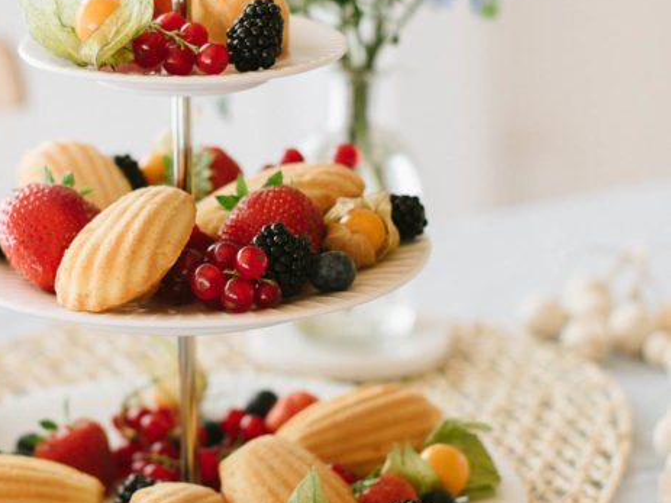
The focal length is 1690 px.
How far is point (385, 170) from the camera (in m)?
1.383
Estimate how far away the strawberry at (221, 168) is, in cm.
109.0
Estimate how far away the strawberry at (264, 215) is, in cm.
94.1
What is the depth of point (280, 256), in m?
0.904
